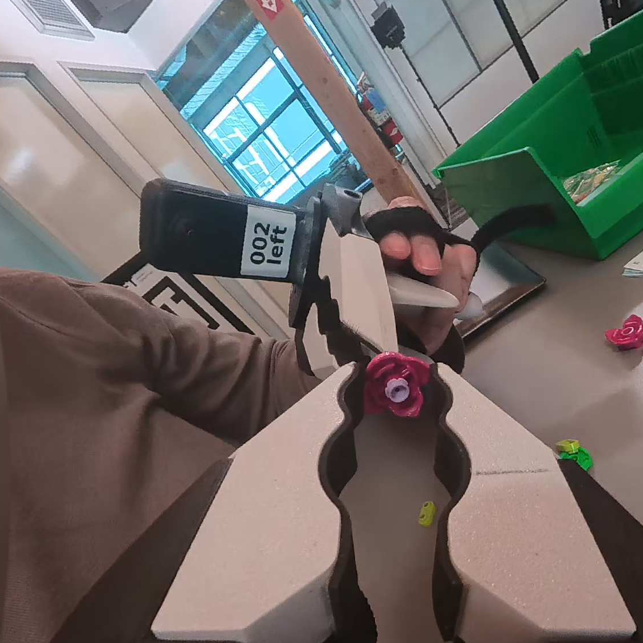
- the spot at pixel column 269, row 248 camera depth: 29.3 cm
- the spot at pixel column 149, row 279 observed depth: 108.4 cm
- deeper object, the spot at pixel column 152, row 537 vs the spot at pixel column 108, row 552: the spot at pixel column 108, row 552
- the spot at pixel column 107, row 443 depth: 31.9 cm
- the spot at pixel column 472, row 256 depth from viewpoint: 26.3 cm
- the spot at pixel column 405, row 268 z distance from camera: 24.1 cm
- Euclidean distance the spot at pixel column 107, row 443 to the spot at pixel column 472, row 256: 25.9 cm
